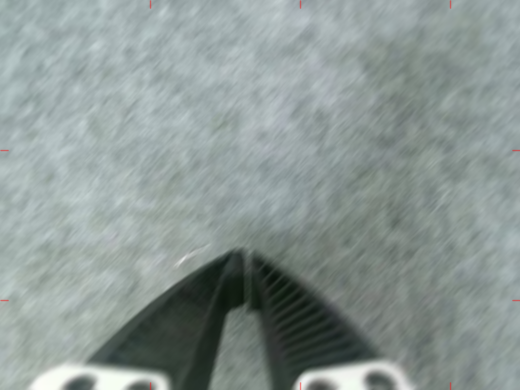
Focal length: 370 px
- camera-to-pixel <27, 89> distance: 136 mm
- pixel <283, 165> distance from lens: 139 mm
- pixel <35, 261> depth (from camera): 131 mm
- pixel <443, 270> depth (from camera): 139 mm
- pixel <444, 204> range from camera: 142 mm
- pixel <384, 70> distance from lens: 145 mm
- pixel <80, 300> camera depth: 131 mm
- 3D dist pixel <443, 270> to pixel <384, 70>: 81 mm
